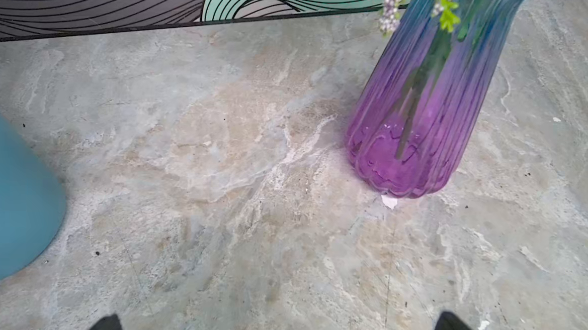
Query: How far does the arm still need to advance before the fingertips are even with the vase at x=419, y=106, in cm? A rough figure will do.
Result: 17 centimeters more.
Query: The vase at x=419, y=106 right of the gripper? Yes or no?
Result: Yes.
